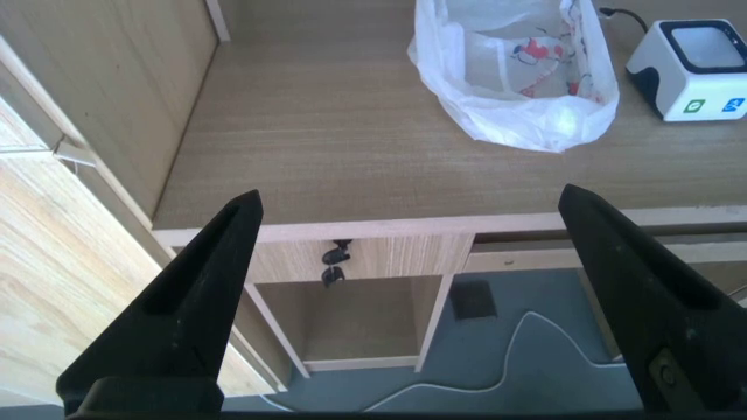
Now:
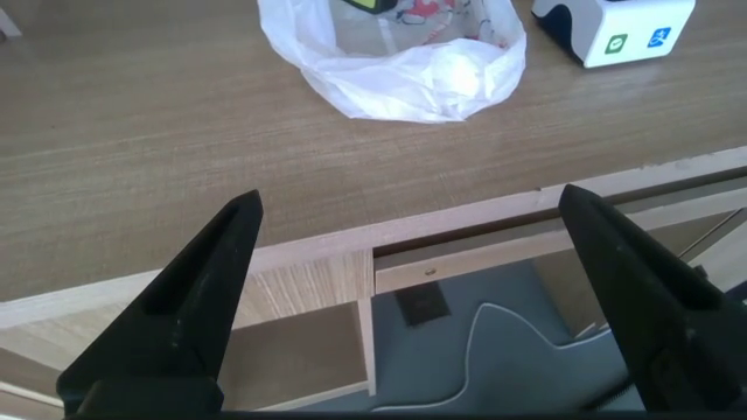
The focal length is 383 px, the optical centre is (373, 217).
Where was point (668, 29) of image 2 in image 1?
[742, 99]
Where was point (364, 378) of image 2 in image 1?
[416, 353]
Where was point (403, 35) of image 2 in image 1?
[516, 72]
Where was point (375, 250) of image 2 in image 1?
[477, 235]
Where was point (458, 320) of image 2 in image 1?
[502, 322]
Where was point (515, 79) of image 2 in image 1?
[605, 127]
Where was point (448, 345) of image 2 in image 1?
[491, 343]
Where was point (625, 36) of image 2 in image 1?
[703, 101]
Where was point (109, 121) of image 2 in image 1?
[299, 115]
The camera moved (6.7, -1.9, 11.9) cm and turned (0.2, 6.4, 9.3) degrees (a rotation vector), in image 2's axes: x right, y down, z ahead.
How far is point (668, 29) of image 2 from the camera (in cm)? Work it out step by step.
Same point in image 1: (742, 99)
Lens distortion: small
Corrected for the turn = (742, 99) rotated by (-0.2, -6.4, -9.3) degrees = (646, 61)
Parallax in y = 61 − 29 = 32 px
Pixels from centre = 61 − 217 = -156 px
Depth = (focal length × move down − pixels from centre × move ahead) / parallax = (383 × (-1.9) − (-156) × 11.9) / 32 = (-727.7 − (-1856.4)) / 32 = 1128.7 / 32 = 35.3 cm
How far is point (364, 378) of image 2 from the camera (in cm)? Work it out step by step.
Same point in image 1: (416, 353)
Lens distortion: small
Corrected for the turn = (416, 353) rotated by (-0.2, -6.4, -9.3) degrees = (395, 348)
Parallax in x = 395 − 364 = 31 px
Pixels from centre = 395 − 373 = 22 px
Depth = (focal length × move right − pixels from centre × move ahead) / parallax = (383 × 6.7 − 22 × 11.9) / 31 = (2566.1 − 261.8) / 31 = 2304.3 / 31 = 74.3 cm
